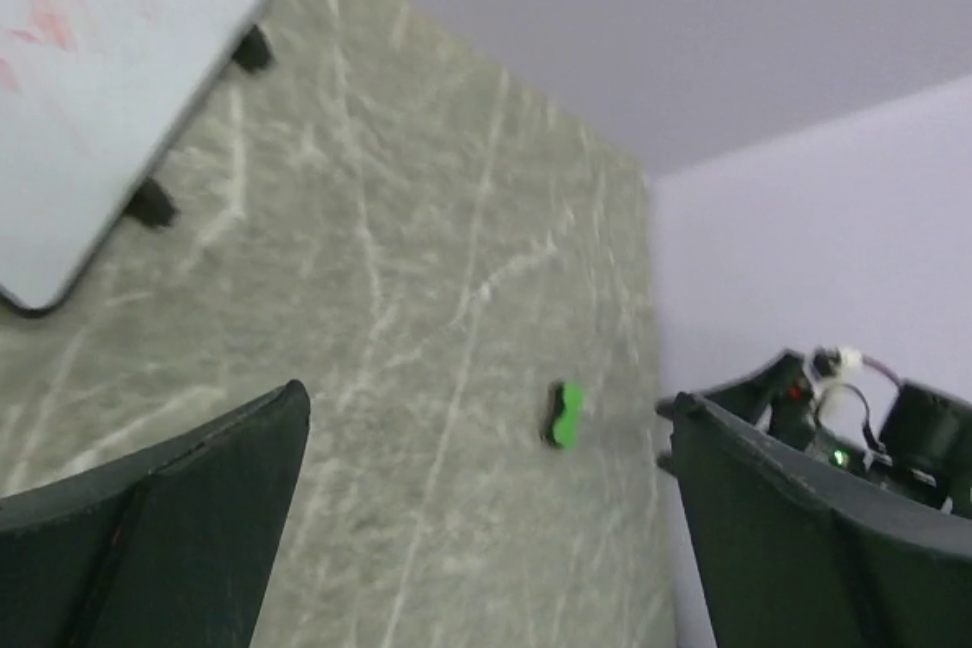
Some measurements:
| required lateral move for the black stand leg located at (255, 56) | Left. |
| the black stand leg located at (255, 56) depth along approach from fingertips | 0.360 m. |
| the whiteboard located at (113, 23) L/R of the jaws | Left. |
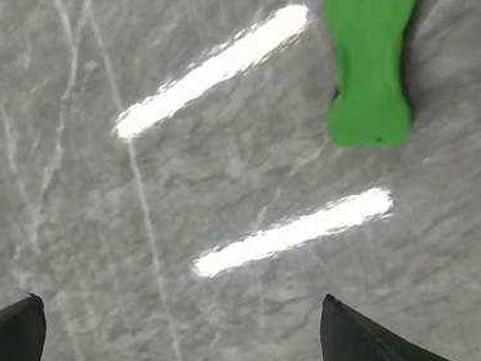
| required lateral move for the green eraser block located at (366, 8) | Right. |
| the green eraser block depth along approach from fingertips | 0.127 m. |
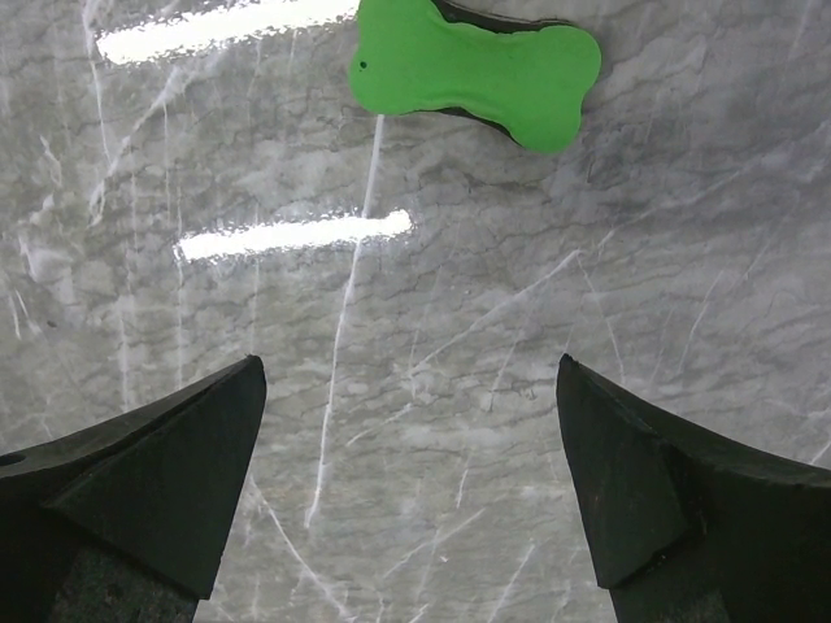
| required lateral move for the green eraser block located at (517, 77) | Right. |
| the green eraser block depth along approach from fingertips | 0.070 m. |
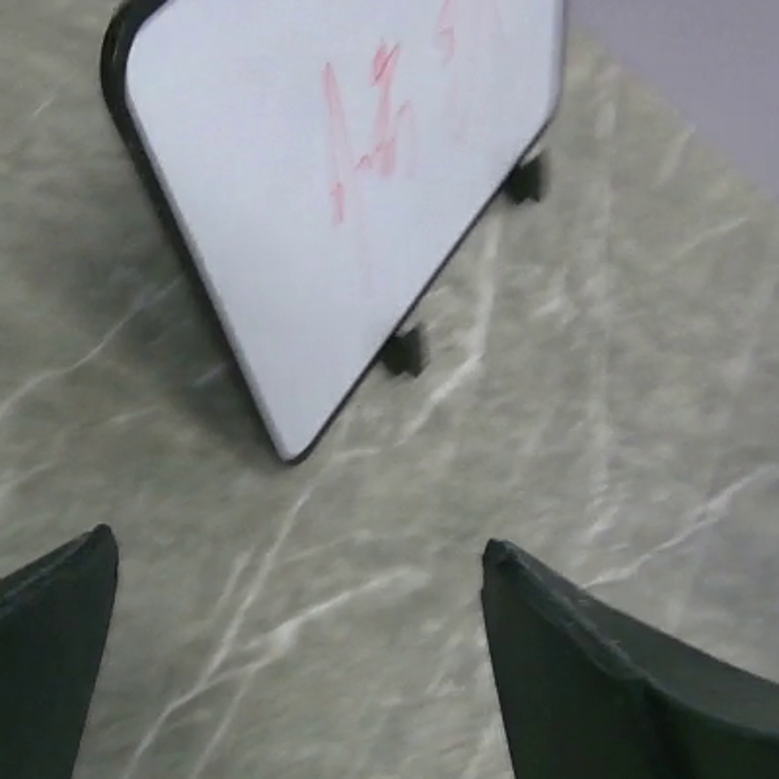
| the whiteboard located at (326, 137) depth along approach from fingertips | 0.191 m. |
